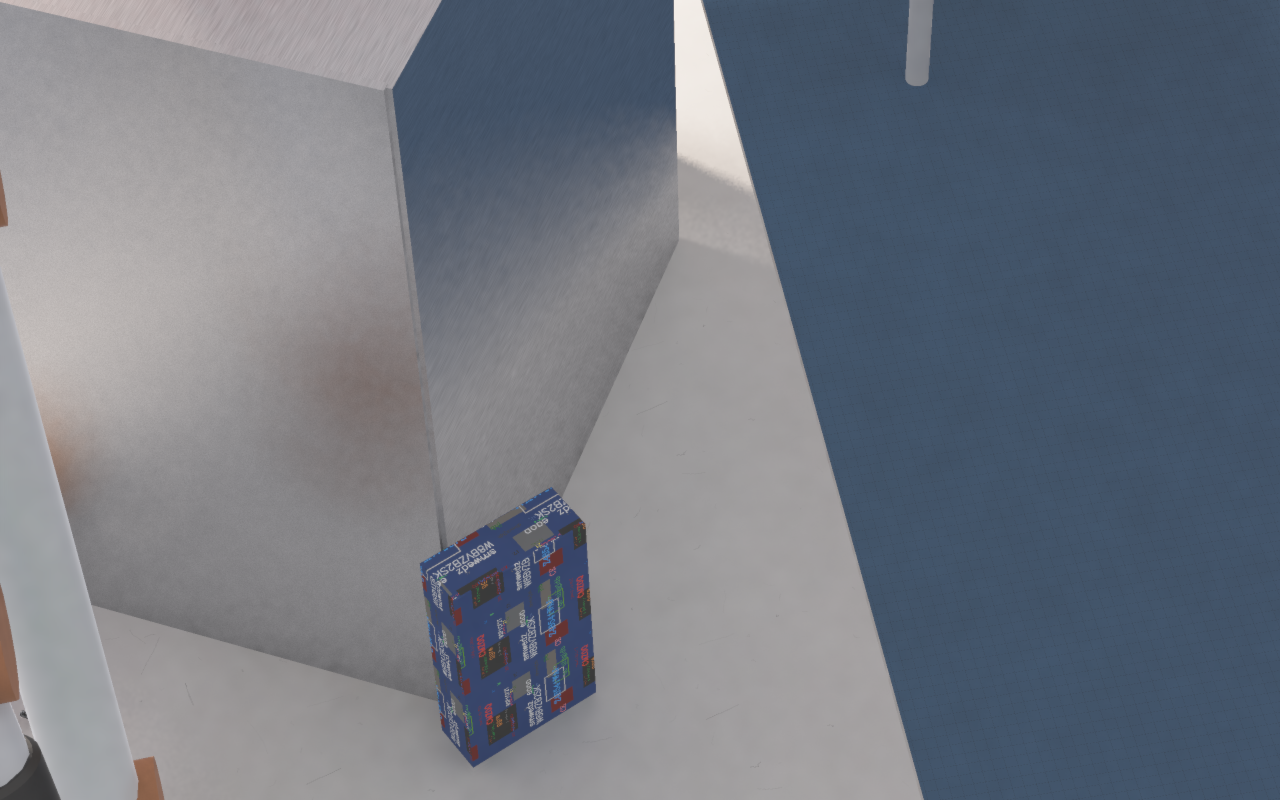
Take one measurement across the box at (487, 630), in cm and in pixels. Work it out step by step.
Physical size: about 10.8 cm
Endpoints: (430, 638), (590, 617)
Size in the image = sqrt((590 - 430)^2 + (638 - 617)^2) = 161 px
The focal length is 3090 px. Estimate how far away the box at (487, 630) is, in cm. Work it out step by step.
Depth = focal length * physical size / size in the image = 3090 * 10.8 / 161 = 207.3 cm
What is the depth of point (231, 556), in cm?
200.2
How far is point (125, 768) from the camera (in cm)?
181.6
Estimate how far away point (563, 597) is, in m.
1.950
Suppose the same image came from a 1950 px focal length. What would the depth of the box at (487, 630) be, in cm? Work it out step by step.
Depth = focal length * physical size / size in the image = 1950 * 10.8 / 161 = 130.8 cm
